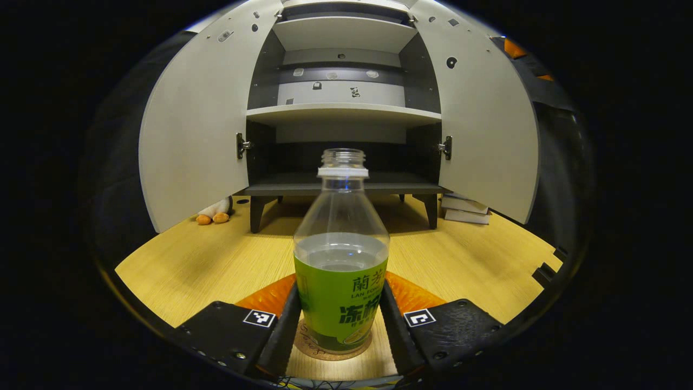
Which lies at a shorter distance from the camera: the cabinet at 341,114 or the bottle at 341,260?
the bottle

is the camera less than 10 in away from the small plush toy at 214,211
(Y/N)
N

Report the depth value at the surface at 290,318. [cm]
around 7.9 cm

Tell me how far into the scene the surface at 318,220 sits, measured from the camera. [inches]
around 3.8 in

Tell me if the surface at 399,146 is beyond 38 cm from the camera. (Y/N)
Y

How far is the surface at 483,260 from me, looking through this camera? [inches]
around 10.2 in

